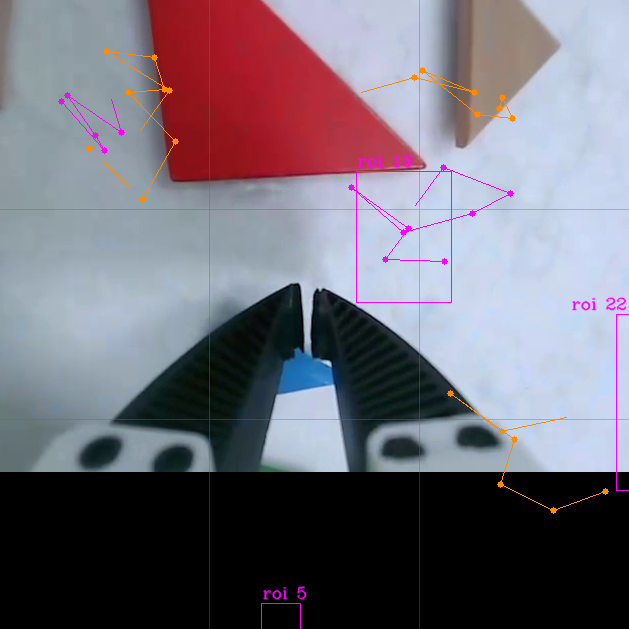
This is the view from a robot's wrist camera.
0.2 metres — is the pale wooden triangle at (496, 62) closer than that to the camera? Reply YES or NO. YES
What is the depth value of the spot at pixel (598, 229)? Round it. 0.13 metres
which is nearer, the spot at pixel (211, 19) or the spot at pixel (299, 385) the spot at pixel (211, 19)
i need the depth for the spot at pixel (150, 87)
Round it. 0.12 metres
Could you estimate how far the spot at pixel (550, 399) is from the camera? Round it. 0.14 metres
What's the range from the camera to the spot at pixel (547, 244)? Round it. 0.13 metres
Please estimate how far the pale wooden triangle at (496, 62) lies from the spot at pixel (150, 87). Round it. 0.09 metres
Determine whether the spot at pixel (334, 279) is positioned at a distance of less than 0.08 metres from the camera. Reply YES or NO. NO
